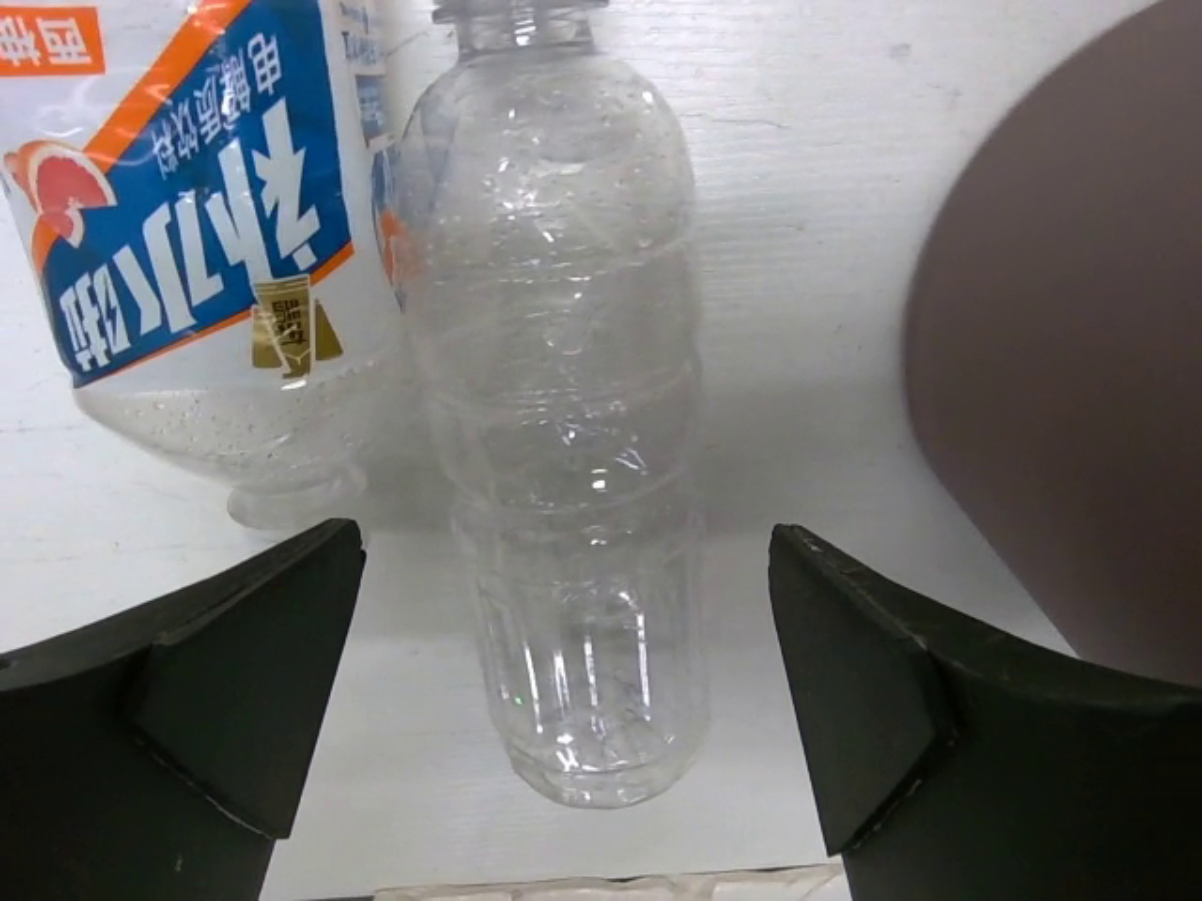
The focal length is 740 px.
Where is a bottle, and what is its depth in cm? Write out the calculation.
Position in the image: (553, 308)
Opposite edges: (427, 407), (697, 398)
Apparent span = √((697 − 427)² + (407 − 398)²) = 270 px
Real span ≈ 7.6 cm
Depth = focal length × real span / apparent span = 740 × 7.6 / 270 = 20.8 cm
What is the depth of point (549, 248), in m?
0.187
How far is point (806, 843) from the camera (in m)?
0.304
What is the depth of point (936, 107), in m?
0.175
